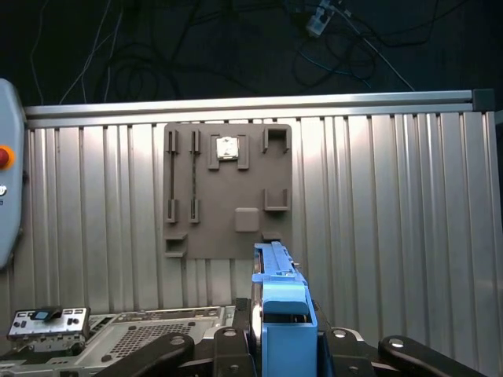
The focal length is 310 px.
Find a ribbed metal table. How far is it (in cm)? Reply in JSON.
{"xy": [393, 220], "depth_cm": 51.2}
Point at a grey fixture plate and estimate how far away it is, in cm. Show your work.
Position in the image: (229, 189)
Opposite edges: (227, 123), (227, 259)
Apparent span = 259 - 123 = 136 px
Actual span ≈ 21.9 cm
Depth = focal length × actual span / apparent span = 310 × 21.9 / 136 = 49.9 cm
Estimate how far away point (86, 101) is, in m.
1.348
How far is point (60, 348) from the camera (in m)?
0.372
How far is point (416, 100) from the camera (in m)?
0.519
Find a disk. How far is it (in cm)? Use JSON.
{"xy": [280, 302], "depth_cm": 10.9}
